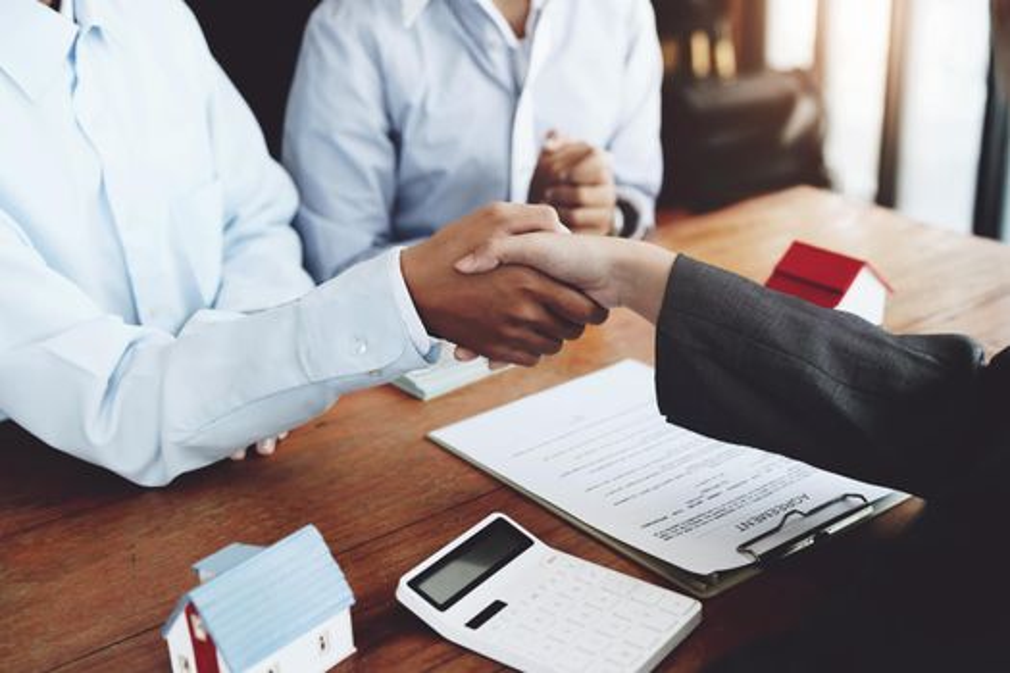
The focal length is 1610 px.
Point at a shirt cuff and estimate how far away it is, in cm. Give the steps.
Position in the image: (362, 325)
Endpoints: (301, 348), (412, 306)
Apparent size = √((412 − 301)² + (348 − 306)²) = 119 px
True size ≈ 8.6 cm
Distance = focal length × true size ÷ apparent size = 1610 × 8.6 ÷ 119 = 116.4 cm
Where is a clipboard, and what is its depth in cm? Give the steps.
Position in the image: (664, 481)
Endpoints: (433, 431), (895, 504)
Apparent size = √((895 − 433)² + (504 − 431)²) = 468 px
True size ≈ 33.3 cm
Distance = focal length × true size ÷ apparent size = 1610 × 33.3 ÷ 468 = 114.6 cm
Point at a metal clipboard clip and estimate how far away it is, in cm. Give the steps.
Position in the image: (807, 535)
Endpoints: (737, 552), (870, 502)
Apparent size = √((870 − 737)² + (552 − 502)²) = 142 px
True size ≈ 9.4 cm
Distance = focal length × true size ÷ apparent size = 1610 × 9.4 ÷ 142 = 106.6 cm
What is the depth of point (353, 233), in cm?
166.5
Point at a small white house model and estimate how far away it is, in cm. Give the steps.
Position in the image: (832, 281)
Endpoints: (778, 264), (885, 299)
Apparent size = √((885 − 778)² + (299 − 264)²) = 113 px
True size ≈ 9.4 cm
Distance = focal length × true size ÷ apparent size = 1610 × 9.4 ÷ 113 = 133.9 cm
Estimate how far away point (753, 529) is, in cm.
109.0
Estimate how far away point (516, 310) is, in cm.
124.1
